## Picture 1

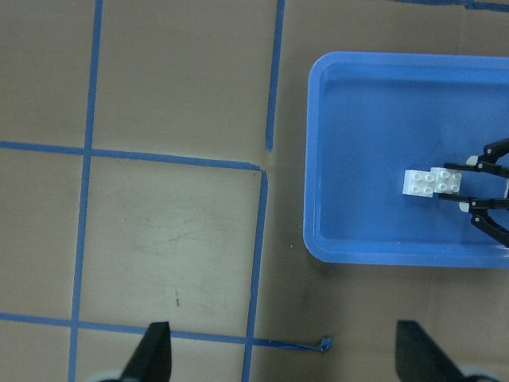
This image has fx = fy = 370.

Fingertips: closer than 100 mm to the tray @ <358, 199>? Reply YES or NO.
NO
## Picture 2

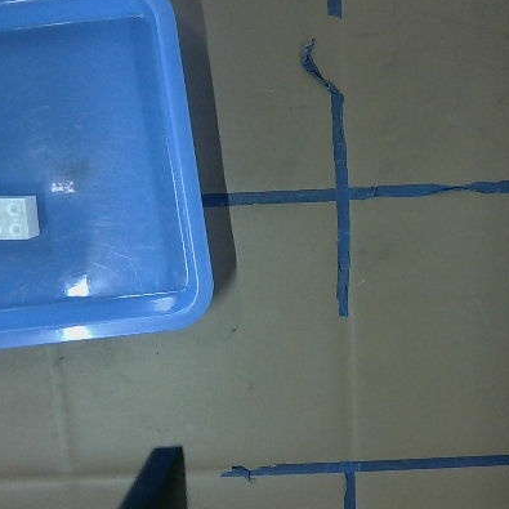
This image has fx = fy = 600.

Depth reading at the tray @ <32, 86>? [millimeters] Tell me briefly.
Roughly 462 mm from the viewpoint.
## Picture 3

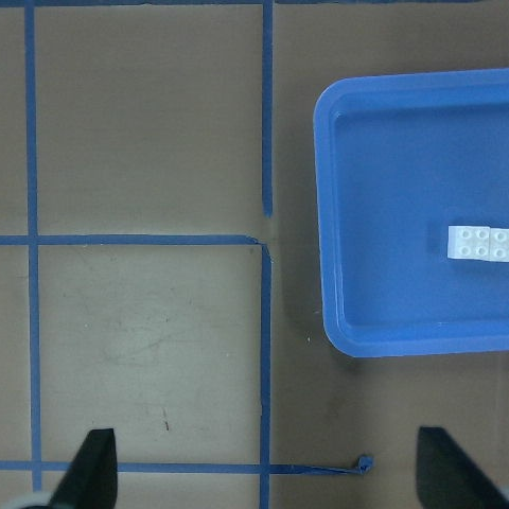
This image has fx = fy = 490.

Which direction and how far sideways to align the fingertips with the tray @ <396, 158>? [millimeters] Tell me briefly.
Estimate: 151 mm to the right.
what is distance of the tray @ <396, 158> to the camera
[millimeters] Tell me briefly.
492 mm.
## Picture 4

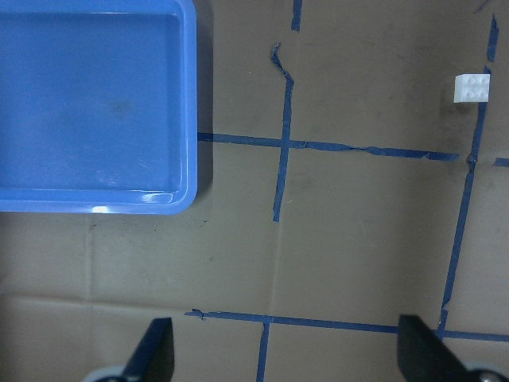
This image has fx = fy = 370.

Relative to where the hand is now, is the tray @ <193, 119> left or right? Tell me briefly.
Pretty sure it's left.
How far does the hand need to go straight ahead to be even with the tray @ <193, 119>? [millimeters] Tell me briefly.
About 286 mm.
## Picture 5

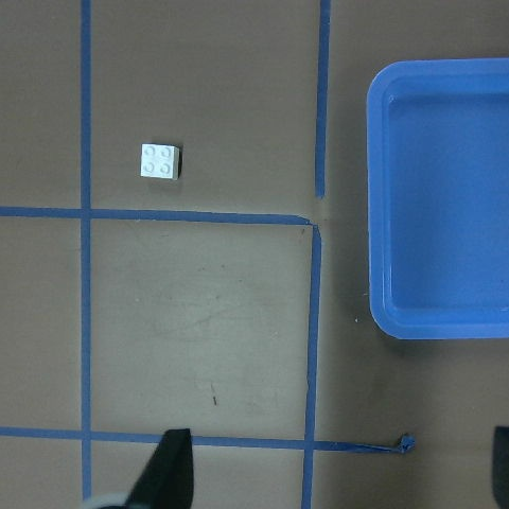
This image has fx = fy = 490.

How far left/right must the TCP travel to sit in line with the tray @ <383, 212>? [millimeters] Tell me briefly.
About 58 mm to the right.
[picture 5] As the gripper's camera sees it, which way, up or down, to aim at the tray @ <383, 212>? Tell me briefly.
It has to go up to point at the tray @ <383, 212>.
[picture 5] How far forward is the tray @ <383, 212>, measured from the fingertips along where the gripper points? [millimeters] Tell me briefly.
Roughly 323 mm ahead of the tips.
